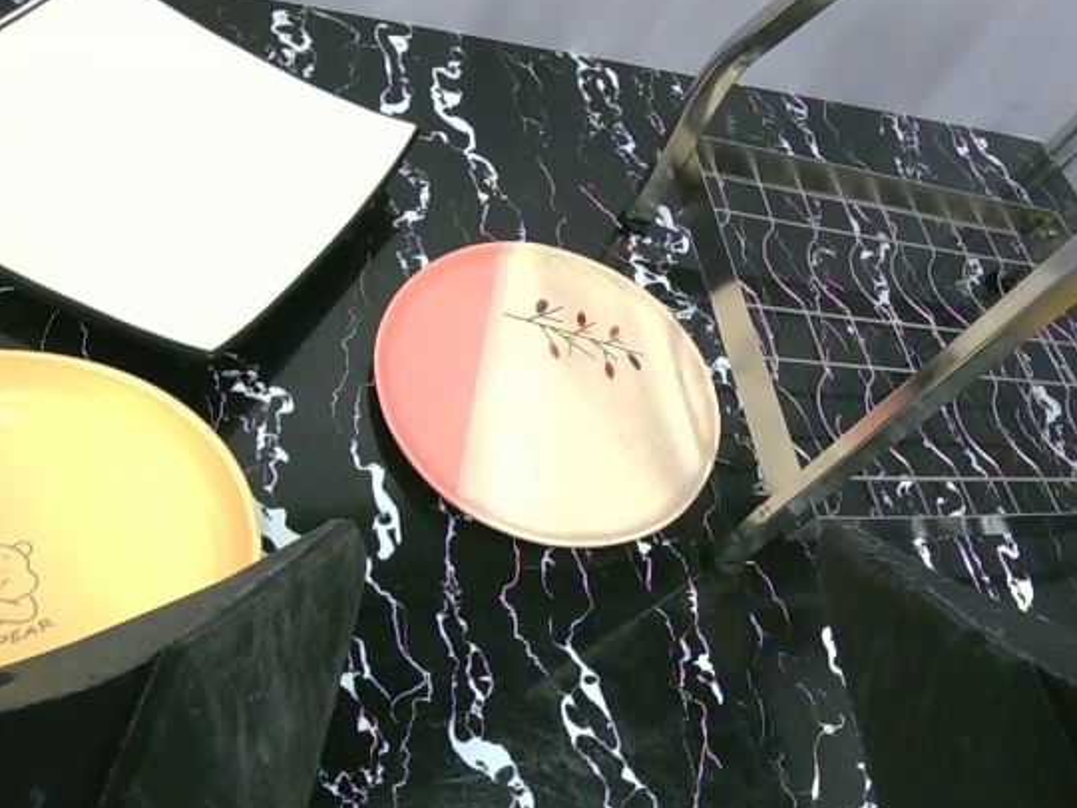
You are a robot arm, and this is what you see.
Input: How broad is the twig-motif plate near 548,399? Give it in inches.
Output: 8.1 in
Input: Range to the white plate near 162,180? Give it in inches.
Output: 16.2 in
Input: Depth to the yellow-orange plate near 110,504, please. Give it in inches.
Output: 13.1 in
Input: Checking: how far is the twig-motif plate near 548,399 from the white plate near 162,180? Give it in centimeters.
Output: 23.9 cm
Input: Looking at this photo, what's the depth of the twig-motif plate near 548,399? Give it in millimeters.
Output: 454 mm
